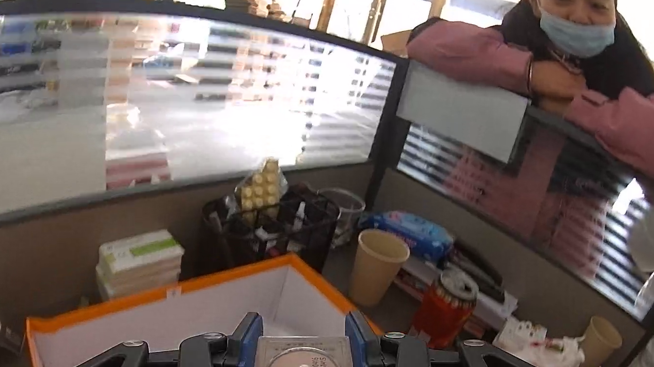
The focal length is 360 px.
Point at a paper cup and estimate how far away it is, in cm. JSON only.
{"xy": [377, 266], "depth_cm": 47.8}
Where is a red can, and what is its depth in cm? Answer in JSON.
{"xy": [445, 309], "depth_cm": 40.2}
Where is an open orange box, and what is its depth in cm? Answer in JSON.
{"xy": [209, 295], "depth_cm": 34.2}
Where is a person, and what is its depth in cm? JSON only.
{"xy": [599, 124], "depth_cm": 39.8}
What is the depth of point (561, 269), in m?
0.505
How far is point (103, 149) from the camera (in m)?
0.334
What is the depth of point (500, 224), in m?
0.582
